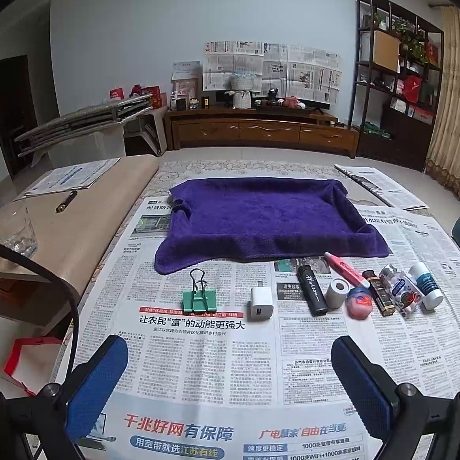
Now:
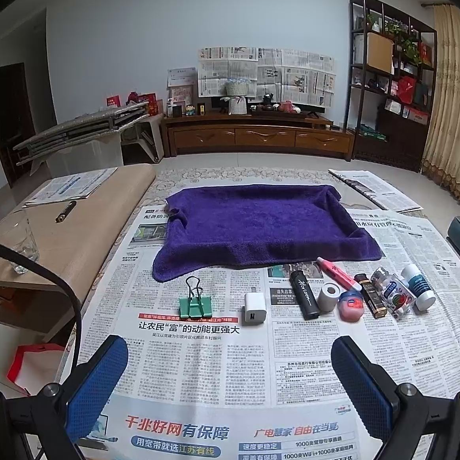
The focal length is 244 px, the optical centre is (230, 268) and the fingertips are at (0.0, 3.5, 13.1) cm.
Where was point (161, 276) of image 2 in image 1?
[164, 268]
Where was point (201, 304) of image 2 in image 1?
[205, 298]
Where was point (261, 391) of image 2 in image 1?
[267, 390]
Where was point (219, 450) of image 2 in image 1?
[223, 451]
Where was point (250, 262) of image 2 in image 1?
[256, 255]
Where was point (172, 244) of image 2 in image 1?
[176, 235]
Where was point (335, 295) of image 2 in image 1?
[343, 291]
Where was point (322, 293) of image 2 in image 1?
[331, 289]
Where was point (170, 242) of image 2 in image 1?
[173, 234]
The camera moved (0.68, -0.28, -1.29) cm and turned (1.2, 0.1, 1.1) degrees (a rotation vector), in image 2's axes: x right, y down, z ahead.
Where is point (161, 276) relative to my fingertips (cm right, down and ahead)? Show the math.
Match in image 1: (164, 268)
Lens distortion: small
Without the rotation = (164, 268) rotated by (-1.2, -0.1, -1.1) degrees = (164, 274)
Disparity in x = 164 - 161 = 3 px, too small to triangulate
Depth by eye ≈ 36.1 cm
Right of the camera ≈ -10.4 cm
Down from the camera ≈ 1.2 cm
From the fingertips = (right, down, depth) - fingertips = (-10.4, 1.2, 36.1) - (0.0, 3.5, 13.1) = (-10.4, -2.3, 23.0) cm
Would closing now pinch that exact spot? no
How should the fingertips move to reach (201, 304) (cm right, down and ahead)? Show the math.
Match in image 1: (205, 298)
Lens distortion: small
Without the rotation = (205, 298) rotated by (-1.2, -0.1, -1.1) degrees = (205, 304)
Disparity in x = 205 - 201 = 4 px, too small to triangulate
Depth by eye ≈ 30.7 cm
Right of the camera = (x - centre x) · depth / focal length = (201 - 230) · 30.7 / 244 = -3.6 cm
Down from the camera = (y - centre y) · depth / focal length = (304 - 268) · 30.7 / 244 = 4.5 cm
From the fingertips = (right, down, depth) - fingertips = (-3.6, 4.5, 30.7) - (0.0, 3.5, 13.1) = (-3.6, 1.0, 17.6) cm
Would closing now pinch that exact spot? no
